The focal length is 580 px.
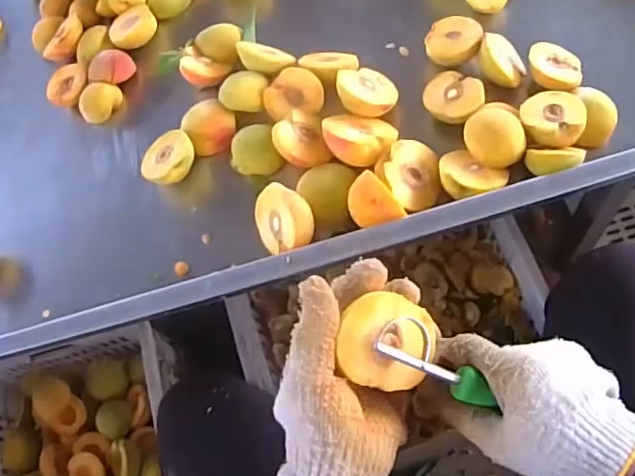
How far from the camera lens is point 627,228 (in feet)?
2.951

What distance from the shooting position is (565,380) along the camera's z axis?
324 mm

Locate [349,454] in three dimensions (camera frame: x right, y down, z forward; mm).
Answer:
(18, 127, 323)

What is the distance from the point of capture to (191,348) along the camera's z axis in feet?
2.617

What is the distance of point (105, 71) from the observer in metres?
0.656

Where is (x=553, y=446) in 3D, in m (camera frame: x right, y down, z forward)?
(0.140, 0.126, 0.310)

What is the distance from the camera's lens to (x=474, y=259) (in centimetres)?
70.7

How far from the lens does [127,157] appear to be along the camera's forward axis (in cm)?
64.1

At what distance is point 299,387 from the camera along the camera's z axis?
1.078 feet

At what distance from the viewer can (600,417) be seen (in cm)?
31.2

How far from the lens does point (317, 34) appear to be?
670 millimetres
